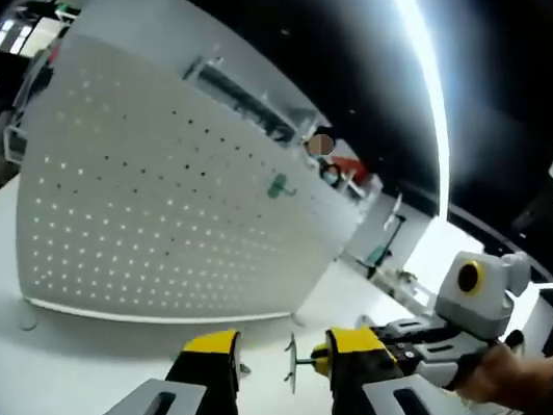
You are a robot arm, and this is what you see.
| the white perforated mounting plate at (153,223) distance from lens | 26.1 cm. |
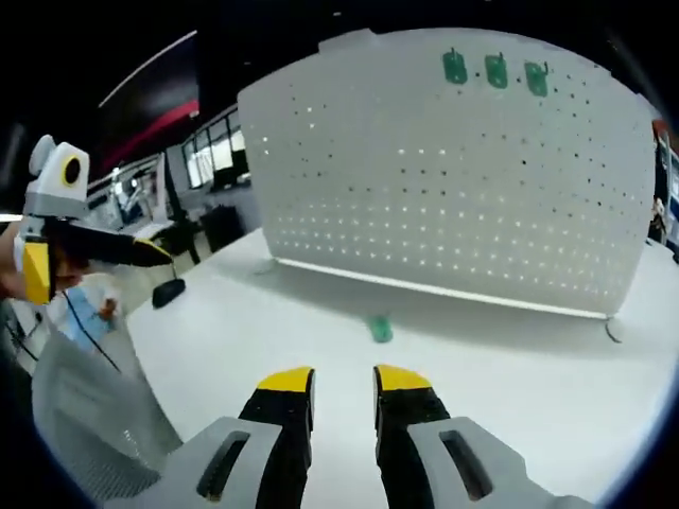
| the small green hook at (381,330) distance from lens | 26.7 cm. |
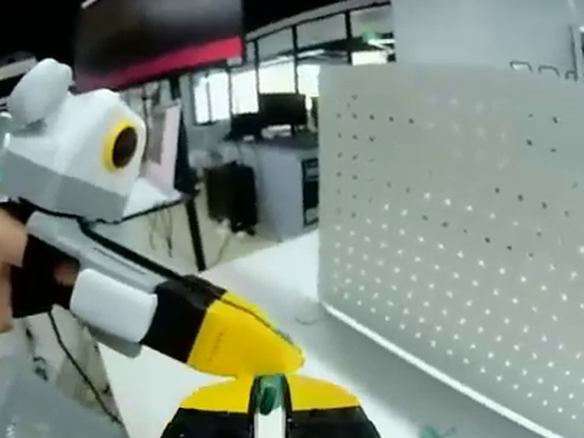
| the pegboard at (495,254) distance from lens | 25.7 cm. |
